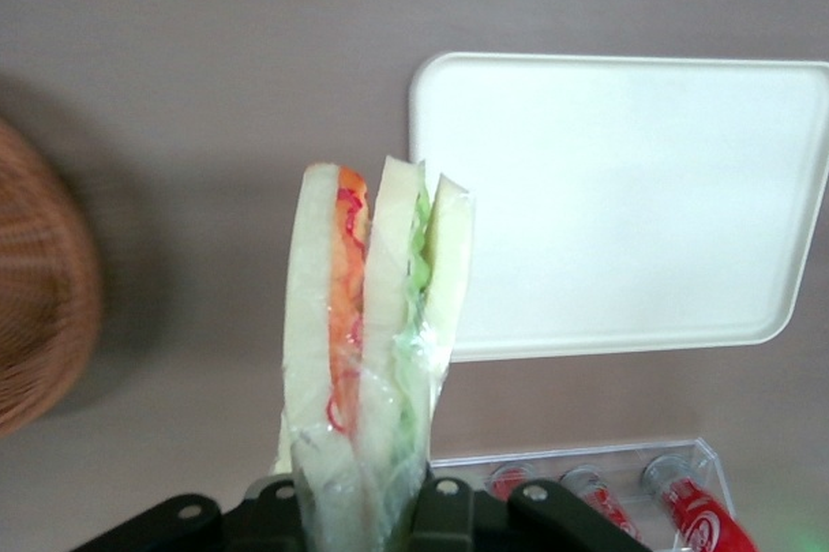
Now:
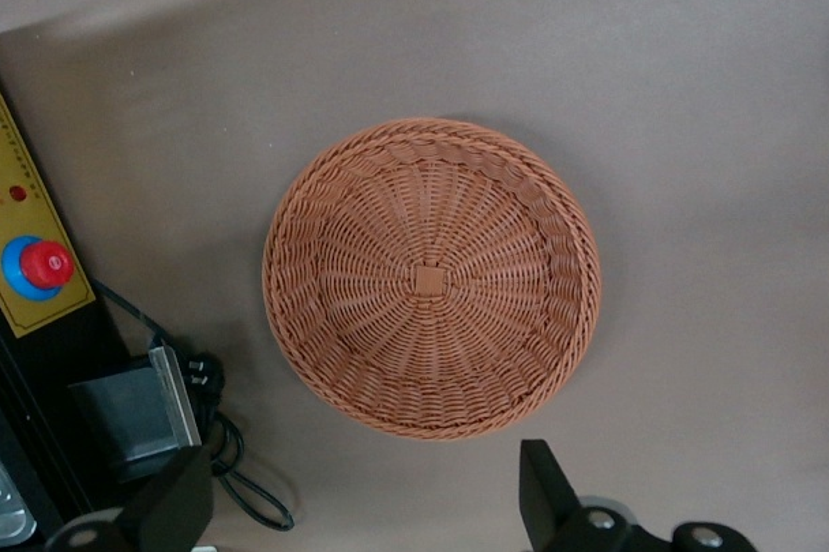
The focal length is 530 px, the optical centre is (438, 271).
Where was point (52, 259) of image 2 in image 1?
out of view
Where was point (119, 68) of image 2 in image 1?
out of view
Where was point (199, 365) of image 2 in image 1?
out of view
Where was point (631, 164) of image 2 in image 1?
[181, 176]
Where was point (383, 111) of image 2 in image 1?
out of view
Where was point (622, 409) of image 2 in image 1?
[167, 436]
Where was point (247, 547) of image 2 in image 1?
out of view
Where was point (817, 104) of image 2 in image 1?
[377, 159]
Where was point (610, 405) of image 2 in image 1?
[153, 430]
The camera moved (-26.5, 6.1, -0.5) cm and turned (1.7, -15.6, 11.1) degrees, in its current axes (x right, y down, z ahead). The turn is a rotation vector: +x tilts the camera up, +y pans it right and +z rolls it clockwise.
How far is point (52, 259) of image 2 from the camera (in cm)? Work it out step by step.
Same point in image 1: out of view, so can't triangulate
Depth by eye ≈ 47.1 cm
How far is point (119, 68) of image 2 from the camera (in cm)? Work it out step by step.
Same point in image 1: out of view, so can't triangulate
Depth by eye ≈ 47.4 cm
